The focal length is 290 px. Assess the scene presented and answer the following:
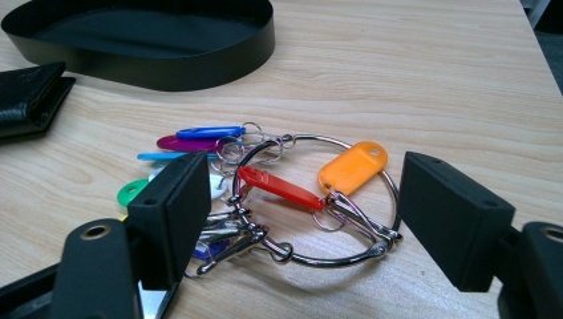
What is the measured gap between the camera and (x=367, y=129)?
195 mm

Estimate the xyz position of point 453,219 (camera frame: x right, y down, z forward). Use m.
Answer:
(0.043, 0.015, 0.072)

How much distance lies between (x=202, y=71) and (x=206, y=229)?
5.57 inches

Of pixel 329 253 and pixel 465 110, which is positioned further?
pixel 465 110

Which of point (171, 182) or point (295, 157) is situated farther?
point (295, 157)

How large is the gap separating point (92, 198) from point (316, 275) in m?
0.14

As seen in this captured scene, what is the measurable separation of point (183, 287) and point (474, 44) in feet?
1.02

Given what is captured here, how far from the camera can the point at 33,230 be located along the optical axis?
0.506ft

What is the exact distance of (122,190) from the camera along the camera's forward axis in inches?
6.43

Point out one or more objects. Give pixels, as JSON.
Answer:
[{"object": "key ring", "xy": [329, 229]}]

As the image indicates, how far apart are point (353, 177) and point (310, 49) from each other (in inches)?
6.49

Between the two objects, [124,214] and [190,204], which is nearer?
[190,204]

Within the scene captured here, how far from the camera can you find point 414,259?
0.13m

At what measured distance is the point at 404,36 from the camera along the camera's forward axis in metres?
0.28

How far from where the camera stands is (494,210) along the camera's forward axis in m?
0.06

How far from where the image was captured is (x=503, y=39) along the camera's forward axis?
270mm

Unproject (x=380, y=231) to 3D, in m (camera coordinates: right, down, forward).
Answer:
(0.047, 0.034, 0.135)

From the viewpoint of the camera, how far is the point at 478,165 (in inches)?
6.64
